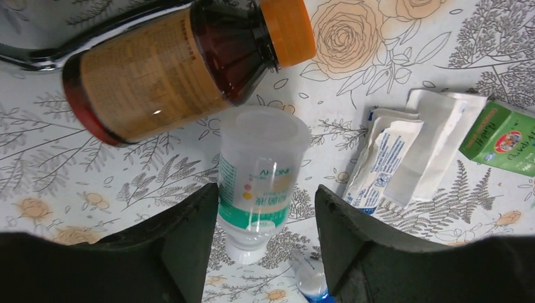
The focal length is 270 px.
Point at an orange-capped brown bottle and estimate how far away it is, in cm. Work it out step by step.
Location: (181, 69)
Edge pixels: (71, 106), (308, 20)
Apparent size = sqrt((308 - 71)^2 + (106 - 20)^2) = 252 px
Physical size: about 9.7 cm
Distance from the camera = focal length * physical size / apparent size = 270 * 9.7 / 252 = 10.4 cm
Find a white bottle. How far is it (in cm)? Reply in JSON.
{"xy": [264, 135], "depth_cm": 12.5}
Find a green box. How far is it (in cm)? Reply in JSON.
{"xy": [498, 143], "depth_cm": 15.9}
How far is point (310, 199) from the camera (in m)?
0.201
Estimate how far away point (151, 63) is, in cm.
9.9
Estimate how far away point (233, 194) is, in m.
0.136
